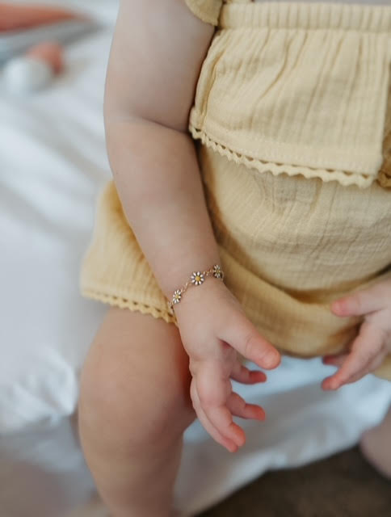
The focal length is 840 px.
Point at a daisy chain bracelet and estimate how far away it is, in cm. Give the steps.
Location: (195, 281)
Edges: (167, 303), (219, 266)
Size in pixels = sqrt((219 - 167)^2 + (303 - 266)^2) = 64 px
Physical size ≈ 4.0 cm
Distance from the camera = focal length * physical size / size in pixels = 840 * 4.0 / 64 = 52.5 cm
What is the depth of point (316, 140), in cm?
47.9
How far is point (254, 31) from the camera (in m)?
0.49
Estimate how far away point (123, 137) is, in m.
0.53
